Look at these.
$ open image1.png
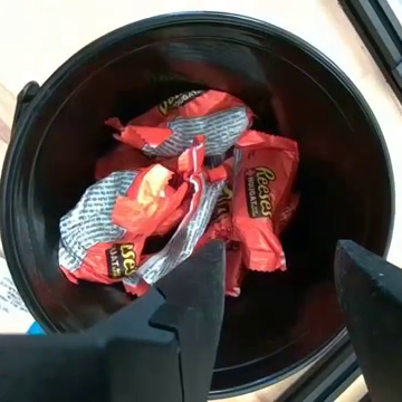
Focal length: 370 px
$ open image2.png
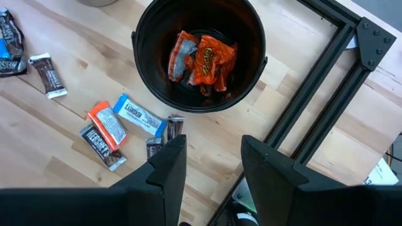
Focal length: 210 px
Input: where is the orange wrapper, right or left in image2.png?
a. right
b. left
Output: b. left
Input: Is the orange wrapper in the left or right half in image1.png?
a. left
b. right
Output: b. right
